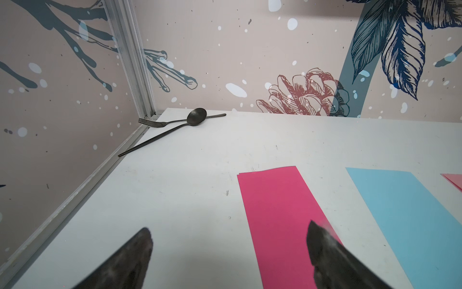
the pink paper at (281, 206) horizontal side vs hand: Right
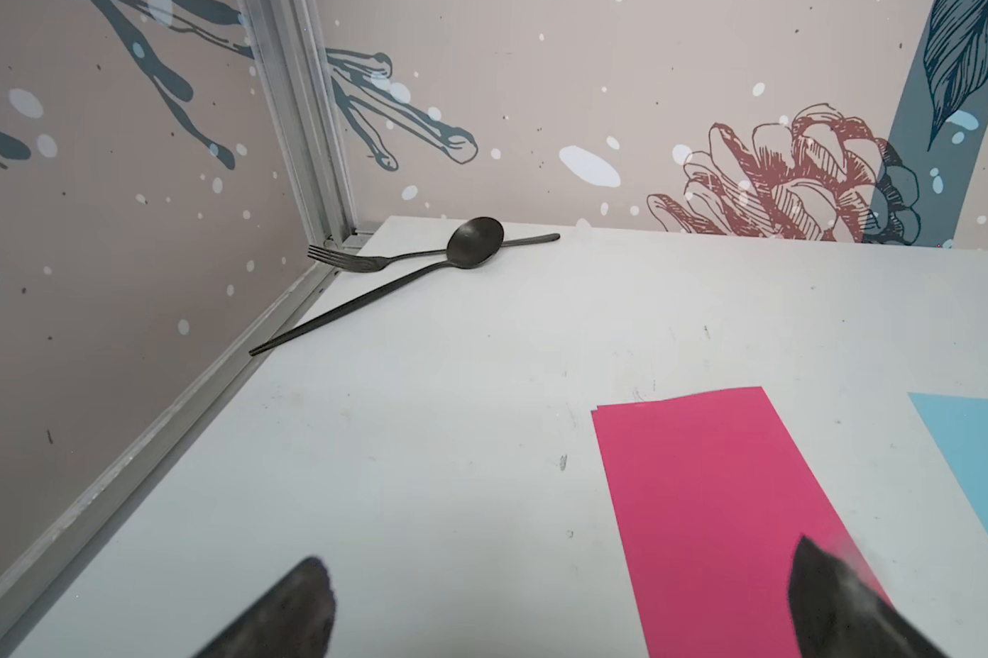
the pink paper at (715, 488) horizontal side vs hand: Right
